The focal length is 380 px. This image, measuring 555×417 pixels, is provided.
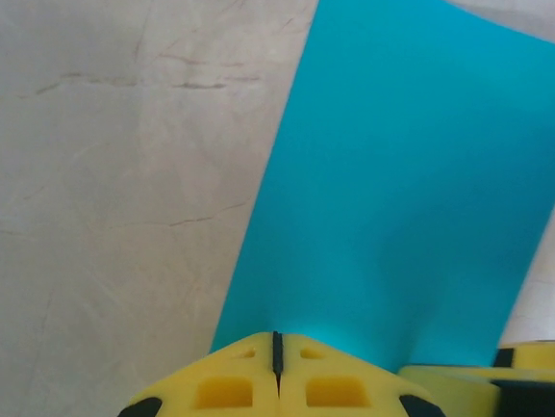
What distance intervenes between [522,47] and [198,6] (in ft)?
0.327

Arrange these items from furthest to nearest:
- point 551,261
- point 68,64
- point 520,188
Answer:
point 551,261 → point 520,188 → point 68,64

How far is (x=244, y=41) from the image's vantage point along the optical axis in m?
0.075

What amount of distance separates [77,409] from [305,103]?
0.082 metres

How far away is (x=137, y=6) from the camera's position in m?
0.064

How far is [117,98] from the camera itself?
2.62 inches

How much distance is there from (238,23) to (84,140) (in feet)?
0.119

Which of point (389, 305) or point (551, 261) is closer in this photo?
point (389, 305)

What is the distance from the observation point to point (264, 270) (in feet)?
0.300

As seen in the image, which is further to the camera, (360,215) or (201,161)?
(360,215)

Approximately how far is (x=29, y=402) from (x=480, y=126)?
5.18 inches

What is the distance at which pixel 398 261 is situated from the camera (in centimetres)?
11.1

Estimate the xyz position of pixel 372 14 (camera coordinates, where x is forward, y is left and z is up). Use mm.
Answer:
(87, -22, 44)

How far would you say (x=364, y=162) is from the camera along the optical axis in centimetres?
9.6

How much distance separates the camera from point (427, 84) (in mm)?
99

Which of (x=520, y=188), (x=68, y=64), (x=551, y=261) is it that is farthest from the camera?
(x=551, y=261)

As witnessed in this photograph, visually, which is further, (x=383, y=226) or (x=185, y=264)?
(x=383, y=226)

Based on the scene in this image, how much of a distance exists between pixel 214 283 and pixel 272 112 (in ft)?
0.133

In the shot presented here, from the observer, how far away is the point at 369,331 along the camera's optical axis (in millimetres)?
112

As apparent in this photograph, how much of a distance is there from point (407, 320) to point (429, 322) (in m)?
0.011

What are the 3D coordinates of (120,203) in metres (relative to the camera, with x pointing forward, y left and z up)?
(0.072, 0.030, 0.001)

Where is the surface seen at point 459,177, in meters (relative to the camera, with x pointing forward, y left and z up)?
(0.114, -0.055, 0.009)

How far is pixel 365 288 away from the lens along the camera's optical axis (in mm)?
108
